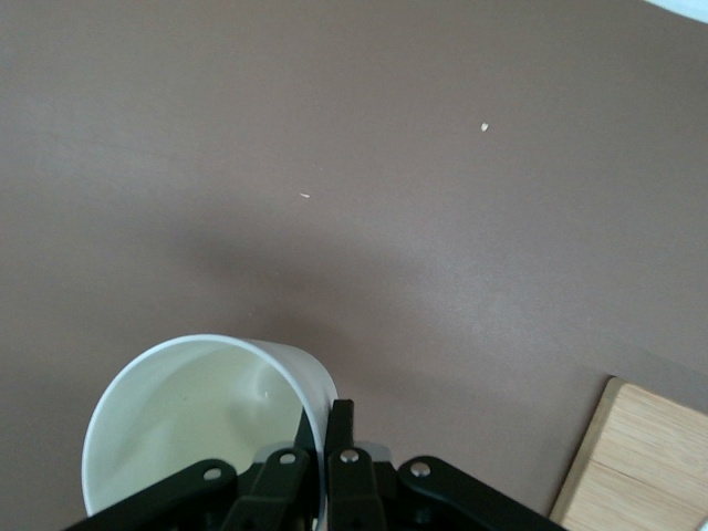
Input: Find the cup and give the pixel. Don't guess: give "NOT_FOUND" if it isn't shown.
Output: (199, 420)
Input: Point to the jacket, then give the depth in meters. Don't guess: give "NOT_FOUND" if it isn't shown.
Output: NOT_FOUND
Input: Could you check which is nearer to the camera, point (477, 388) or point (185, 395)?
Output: point (185, 395)
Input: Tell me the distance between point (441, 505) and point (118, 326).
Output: around 0.265 metres
